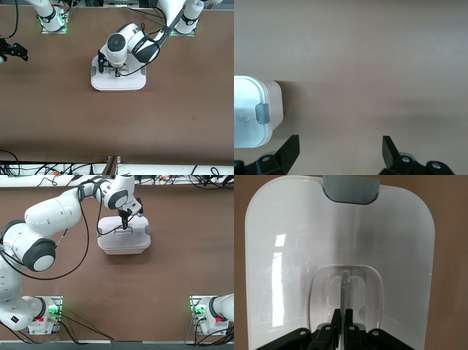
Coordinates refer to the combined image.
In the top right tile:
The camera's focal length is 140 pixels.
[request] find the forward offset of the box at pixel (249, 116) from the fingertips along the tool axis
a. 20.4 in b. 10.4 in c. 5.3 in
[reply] b. 10.4 in
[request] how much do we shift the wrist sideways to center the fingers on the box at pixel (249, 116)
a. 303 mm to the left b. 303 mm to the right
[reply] a. 303 mm to the left
